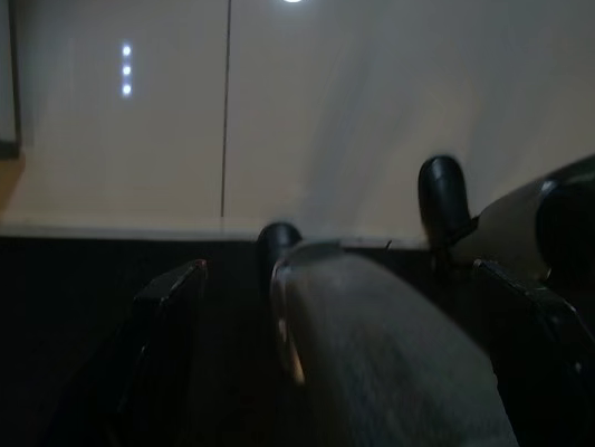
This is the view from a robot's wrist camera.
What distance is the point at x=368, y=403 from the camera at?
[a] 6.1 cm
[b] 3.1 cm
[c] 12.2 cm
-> c
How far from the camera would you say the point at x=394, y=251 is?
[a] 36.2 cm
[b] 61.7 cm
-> b
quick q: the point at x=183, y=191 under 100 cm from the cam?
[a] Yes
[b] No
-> a
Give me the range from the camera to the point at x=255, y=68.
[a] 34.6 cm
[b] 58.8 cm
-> b
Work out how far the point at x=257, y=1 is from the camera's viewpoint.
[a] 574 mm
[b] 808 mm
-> a
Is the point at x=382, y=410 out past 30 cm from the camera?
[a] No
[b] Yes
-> a
